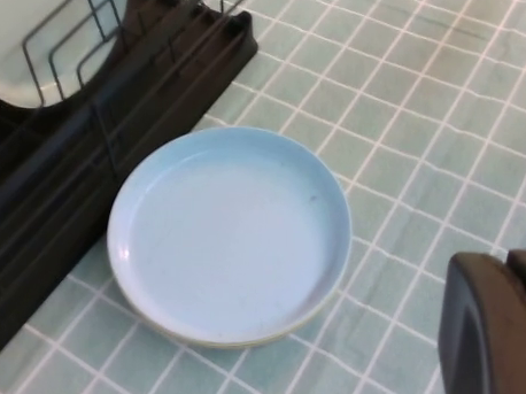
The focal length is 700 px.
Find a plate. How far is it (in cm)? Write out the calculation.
Pixel: (230, 233)
Endpoints: (107, 237), (350, 237)
Size in pixels = 350 - 107 = 243 px
Actual size: about 18.7 cm
Distance = focal length * actual size / size in pixels = 700 * 18.7 / 243 = 53.9 cm
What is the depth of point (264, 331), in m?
0.497
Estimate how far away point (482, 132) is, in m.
0.639
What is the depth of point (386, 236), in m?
0.570
